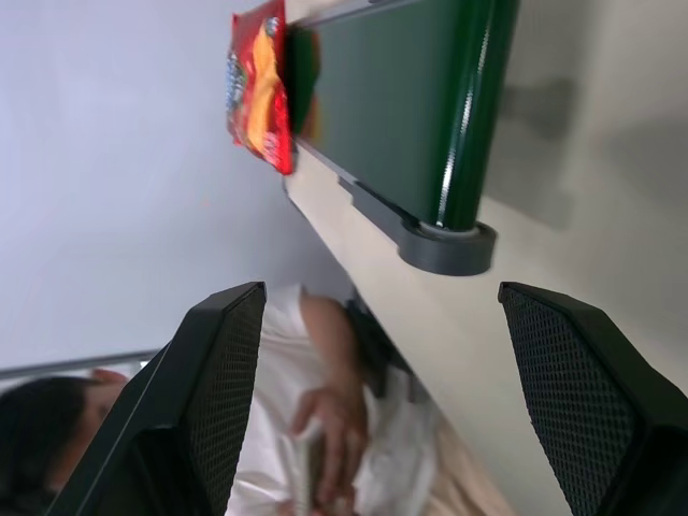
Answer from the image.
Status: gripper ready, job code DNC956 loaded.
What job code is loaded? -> DNC956
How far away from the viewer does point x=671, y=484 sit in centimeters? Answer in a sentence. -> Relative to the camera, point x=671, y=484 sits at a depth of 5.7 cm.
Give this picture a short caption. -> Gripper approaching a green object on a pale table
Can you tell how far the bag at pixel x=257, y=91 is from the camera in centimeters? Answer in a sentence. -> Along the camera's viewing axis, the bag at pixel x=257, y=91 is 40.5 cm out.
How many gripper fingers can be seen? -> Two gripper fingers can be seen.
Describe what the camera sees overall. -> A glossy dark green object with a grey base strip stands on a pale surface, with a shiny red and yellow packet beside it. Two black gripper fingers with textured pads reach in from the lower part of the view. In the blurry background, a person in a white top appears to be holding something.
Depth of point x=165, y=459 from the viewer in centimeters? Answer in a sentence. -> The range from the camera to point x=165, y=459 is 5.9 cm.
